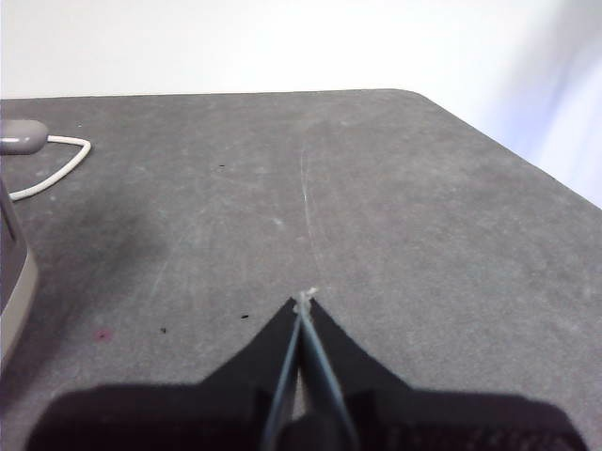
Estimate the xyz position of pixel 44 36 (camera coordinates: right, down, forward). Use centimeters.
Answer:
(-39.1, -27.9, 62.8)

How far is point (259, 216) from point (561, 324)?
25.8 cm

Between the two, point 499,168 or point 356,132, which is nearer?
point 499,168

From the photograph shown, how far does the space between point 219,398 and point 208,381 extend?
0.095ft

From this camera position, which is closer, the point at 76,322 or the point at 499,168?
the point at 76,322

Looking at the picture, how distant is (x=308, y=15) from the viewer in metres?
0.697

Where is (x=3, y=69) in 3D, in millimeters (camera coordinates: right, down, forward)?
(-459, -234, 636)

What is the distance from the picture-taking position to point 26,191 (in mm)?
408

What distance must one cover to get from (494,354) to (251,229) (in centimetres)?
21.6

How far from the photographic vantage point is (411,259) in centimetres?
35.4

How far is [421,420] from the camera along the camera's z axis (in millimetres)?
54

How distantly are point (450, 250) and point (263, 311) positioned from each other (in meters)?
0.173

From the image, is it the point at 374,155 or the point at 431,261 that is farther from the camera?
the point at 374,155

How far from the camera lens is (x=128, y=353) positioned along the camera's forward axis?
0.855ft

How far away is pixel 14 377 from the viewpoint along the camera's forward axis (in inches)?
9.53

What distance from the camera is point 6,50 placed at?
24.57 inches

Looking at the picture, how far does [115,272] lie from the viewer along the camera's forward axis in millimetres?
324

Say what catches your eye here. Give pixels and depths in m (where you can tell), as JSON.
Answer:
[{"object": "toaster", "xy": [11, 272], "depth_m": 0.242}, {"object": "white cord", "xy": [62, 173]}]
